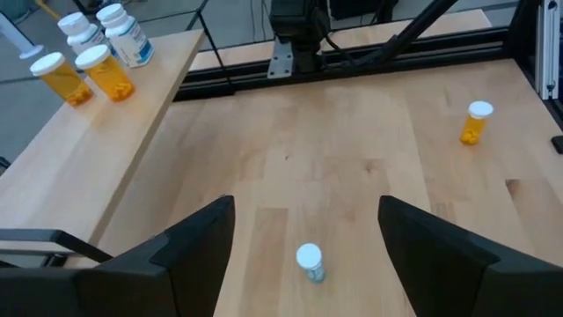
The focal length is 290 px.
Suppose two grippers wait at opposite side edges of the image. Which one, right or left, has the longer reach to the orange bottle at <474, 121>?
left

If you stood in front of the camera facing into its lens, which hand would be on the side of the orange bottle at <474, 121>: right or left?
left

